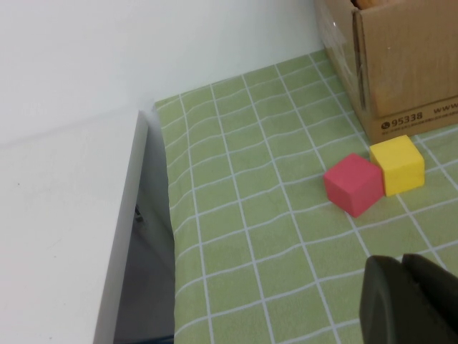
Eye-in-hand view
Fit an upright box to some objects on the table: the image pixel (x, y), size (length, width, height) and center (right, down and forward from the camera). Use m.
- red cube: [354, 184]; [0.044, 0.038, 0.039]; [0.124, 0.016, 0.431] m
- yellow cube: [401, 163]; [0.041, 0.036, 0.040]; [0.166, -0.003, 0.433] m

